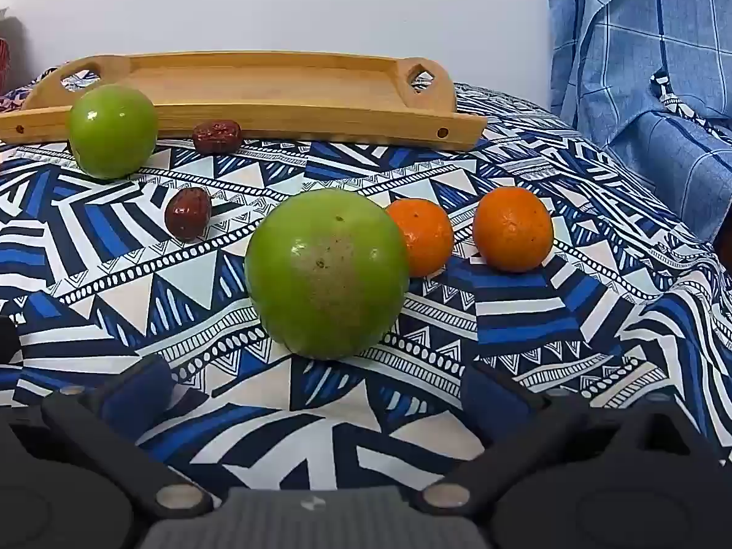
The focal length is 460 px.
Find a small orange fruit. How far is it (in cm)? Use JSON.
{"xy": [424, 222], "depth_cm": 17.9}
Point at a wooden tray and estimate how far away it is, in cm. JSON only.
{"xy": [393, 117], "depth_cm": 29.0}
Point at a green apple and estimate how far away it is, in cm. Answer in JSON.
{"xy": [110, 122], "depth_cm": 22.7}
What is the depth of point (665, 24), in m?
0.459
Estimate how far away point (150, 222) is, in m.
0.219
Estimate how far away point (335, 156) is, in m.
0.288
